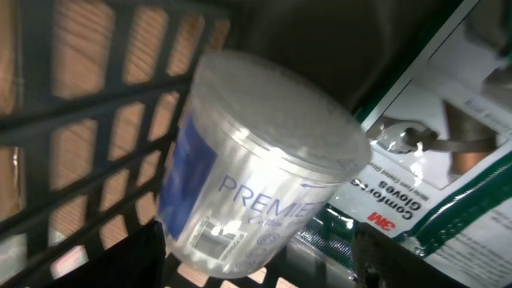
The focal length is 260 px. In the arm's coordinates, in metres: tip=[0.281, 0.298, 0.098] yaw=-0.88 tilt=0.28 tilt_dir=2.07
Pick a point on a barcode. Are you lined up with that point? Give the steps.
Barcode: at (214, 242)
Spot straight below the gripper: (259, 225)
Error right in the image ~ -0.019 m
Error up in the image ~ -0.012 m
Image right, in the arm's axes = (cos(yaw), sin(yaw)) = (cos(-0.88), sin(-0.88)) = (0.637, -0.771)
Image up, in the arm's axes = (-sin(yaw), cos(yaw)) = (0.771, 0.637)
Move = error right * image right + error up * image up = -0.019 * (0.637, -0.771) + (-0.012) * (0.771, 0.637) = (-0.021, 0.007) m
New position = tip + move = (0.281, 0.298) + (-0.021, 0.007) = (0.260, 0.305) m
Length of the move = sqrt((-0.021)**2 + 0.007**2) = 0.022 m
Lined up (within 0.02 m)? 0.022 >= 0.02, so no
